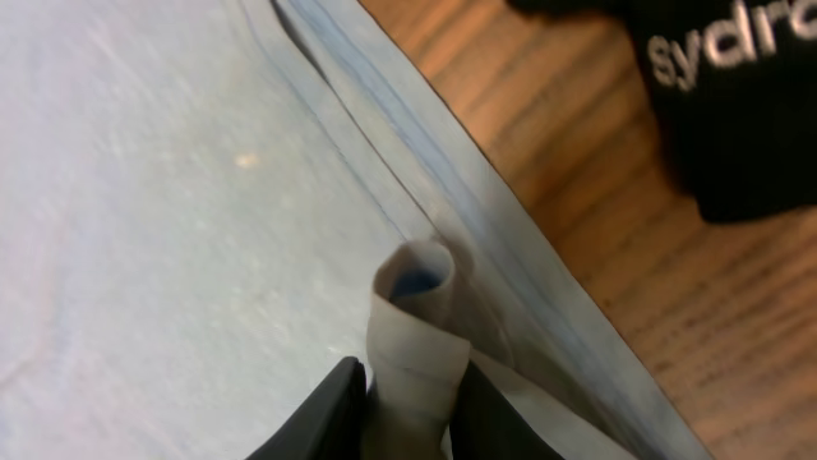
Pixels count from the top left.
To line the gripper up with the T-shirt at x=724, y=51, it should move 5.7 cm to the right and 6.9 cm up.
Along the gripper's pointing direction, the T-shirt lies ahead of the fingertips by 0.8 cm.
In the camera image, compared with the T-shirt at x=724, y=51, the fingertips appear lower.
